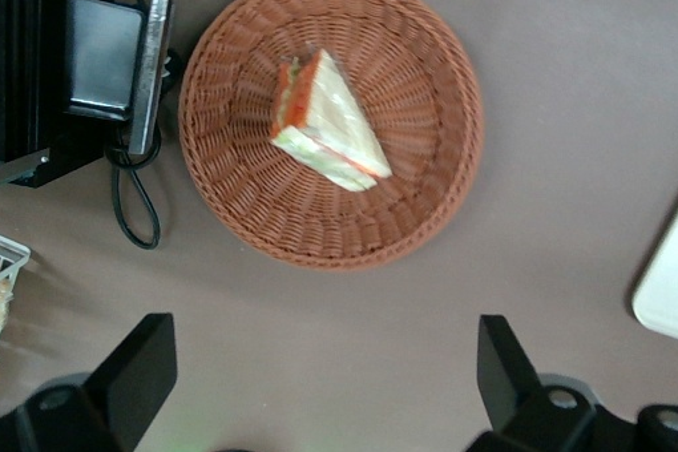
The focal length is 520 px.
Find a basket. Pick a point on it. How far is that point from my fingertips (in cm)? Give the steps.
Where the fingertips would meet: at (330, 321), depth ≈ 16.3 cm
Basket: at (406, 65), depth ≈ 51.0 cm
Forward = object depth - fingertip depth = 51.0 - 16.3 = 34.7 cm
Right of the fingertips ≈ 4.9 cm
Down from the fingertips ≈ -14.1 cm
Straight-line distance = √(forward² + right² + down²) = √(34.7² + 4.9² + (-14.1)²) = 37.8 cm
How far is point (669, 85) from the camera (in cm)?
51.8
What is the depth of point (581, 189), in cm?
55.1
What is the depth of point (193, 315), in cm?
61.8
